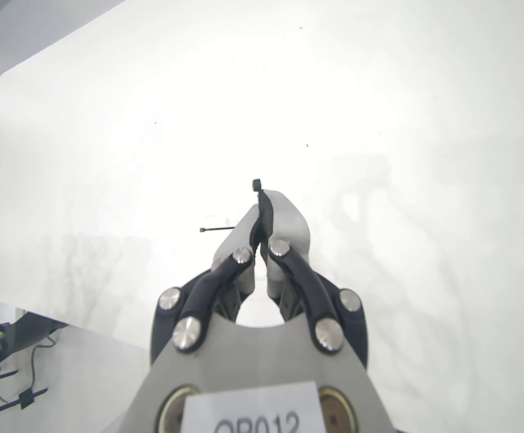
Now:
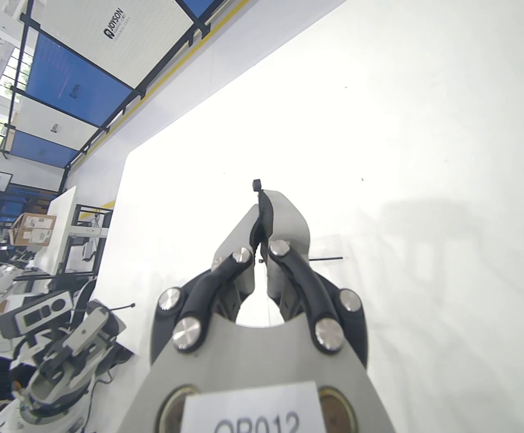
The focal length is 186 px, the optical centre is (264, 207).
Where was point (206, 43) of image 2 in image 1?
out of view
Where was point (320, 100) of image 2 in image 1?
[271, 40]
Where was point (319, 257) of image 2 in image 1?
hidden
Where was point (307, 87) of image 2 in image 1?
[257, 18]
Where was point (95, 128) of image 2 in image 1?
out of view
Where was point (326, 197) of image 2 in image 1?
[271, 161]
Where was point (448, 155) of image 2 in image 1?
[382, 128]
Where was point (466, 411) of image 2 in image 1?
hidden
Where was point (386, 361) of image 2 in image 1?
hidden
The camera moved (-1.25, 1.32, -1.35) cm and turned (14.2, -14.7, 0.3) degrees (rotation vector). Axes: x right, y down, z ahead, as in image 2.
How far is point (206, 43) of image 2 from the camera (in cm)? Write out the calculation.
Same point in image 1: out of view, so can't triangulate
Estimated depth ≈ 188.2 cm
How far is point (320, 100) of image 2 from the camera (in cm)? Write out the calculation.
Same point in image 1: (271, 40)
Lens distortion: small
Without the rotation = (271, 40) rotated by (-14.2, 14.7, -0.3) degrees = (315, 105)
Disparity in x = 315 - 320 = -5 px, too small to triangulate
Estimated depth ≈ 27.2 cm
